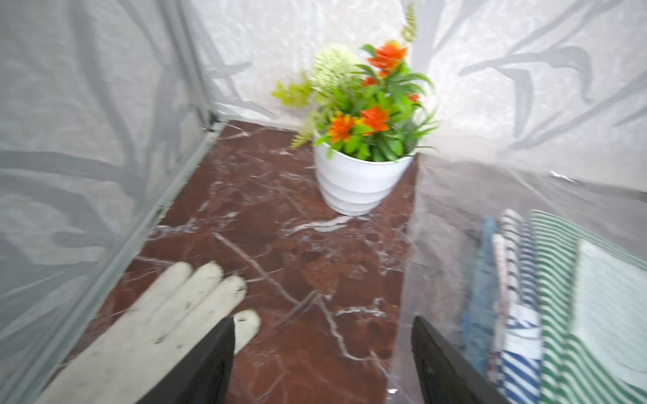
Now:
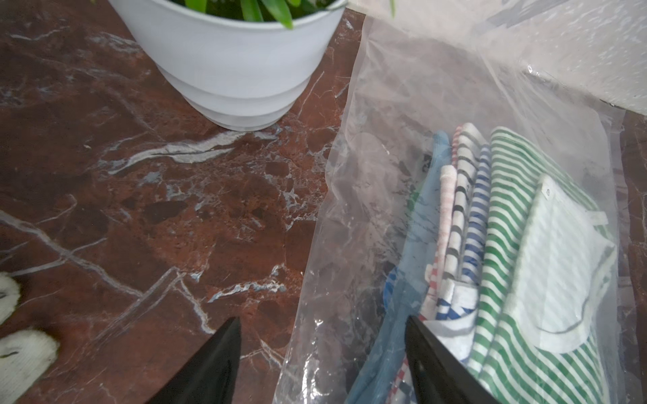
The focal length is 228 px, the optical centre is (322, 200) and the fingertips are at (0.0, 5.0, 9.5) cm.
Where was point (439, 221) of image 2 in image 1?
[496, 269]
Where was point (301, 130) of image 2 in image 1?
[385, 215]
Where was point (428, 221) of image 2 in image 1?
[488, 272]
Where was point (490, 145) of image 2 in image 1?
[528, 221]
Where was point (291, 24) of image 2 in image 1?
[396, 161]
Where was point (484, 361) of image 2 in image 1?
[560, 367]
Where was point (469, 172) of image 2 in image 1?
[515, 239]
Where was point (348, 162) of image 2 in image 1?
[421, 234]
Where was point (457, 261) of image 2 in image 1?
[517, 294]
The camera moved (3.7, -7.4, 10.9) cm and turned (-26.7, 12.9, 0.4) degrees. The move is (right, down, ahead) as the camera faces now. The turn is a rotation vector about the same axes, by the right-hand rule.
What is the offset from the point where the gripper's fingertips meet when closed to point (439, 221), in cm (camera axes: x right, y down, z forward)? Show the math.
Match in image 1: (496, 269)
Lens distortion: small
With the camera's turn undone = (496, 269) rotated by (26.7, -12.9, -0.4) degrees = (422, 157)
Parallax in y = 157 - 221 = -64 px
Pixels from centre = 157 - 200 = -43 px
Depth = (focal length * move down - pixels from centre * move ahead) / parallax = (228 * (-7.4) - (-43) * 10.9) / (-64) = (-1687.2 - (-468.7)) / (-64) = -1218.5 / (-64) = 19.0 cm
Right of the camera ~ 9.8 cm
Down from the camera ~ 1.6 cm
From the fingertips = (right, down, depth) - fingertips = (9.8, 1.6, 19.0) - (0.0, 5.0, 9.5) = (9.8, -3.4, 9.5) cm
Between the fingers? no
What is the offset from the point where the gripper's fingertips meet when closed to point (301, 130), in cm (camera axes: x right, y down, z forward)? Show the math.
Match in image 1: (385, 215)
Lens distortion: small
With the camera's turn undone = (385, 215) rotated by (26.7, -12.9, -0.4) degrees = (334, 104)
Parallax in x = 334 - 301 = 33 px
Pixels from centre = 334 - 322 = 12 px
Depth = (focal length * move right - pixels from centre * move ahead) / parallax = (228 * 3.7 - 12 * 10.9) / 33 = (843.6 - 130.8) / 33 = 712.8 / 33 = 21.6 cm
Right of the camera ~ -2.0 cm
Down from the camera ~ -6.2 cm
From the fingertips = (right, down, depth) - fingertips = (-2.0, -6.2, 21.6) - (0.0, 5.0, 9.5) = (-2.0, -11.2, 12.1) cm
Between the fingers? no
